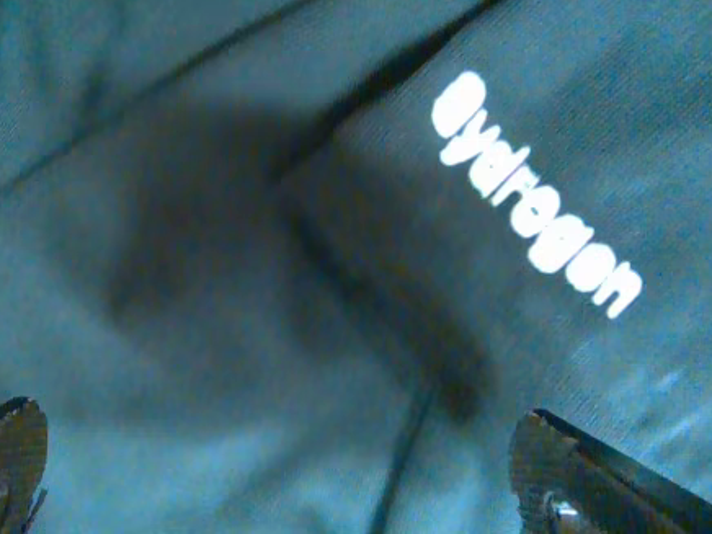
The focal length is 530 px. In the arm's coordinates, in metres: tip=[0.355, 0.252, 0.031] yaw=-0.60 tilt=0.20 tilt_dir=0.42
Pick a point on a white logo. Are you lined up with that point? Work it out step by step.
White logo: at (503, 177)
Going straight down, the gripper lands at: (264, 348)
Offset right in the picture ≈ 0.054 m
Offset up in the picture ≈ 0.040 m
Picture right, in the arm's axes = (cos(yaw), sin(yaw)) = (cos(-0.60), sin(-0.60)) = (0.825, -0.565)
Picture up, in the arm's axes = (-sin(yaw), cos(yaw)) = (0.565, 0.825)
Move = offset right · picture right + offset up · picture up = 0.054 · (0.825, -0.565) + 0.040 · (0.565, 0.825) = (0.067, 0.002) m
Goal = tip + move = (0.355, 0.252) + (0.067, 0.002) = (0.422, 0.254) m
Length of the move = √(0.067² + 0.002²) = 0.067 m
Lined up (within 0.02 m)? 0.067 ≥ 0.02, so no
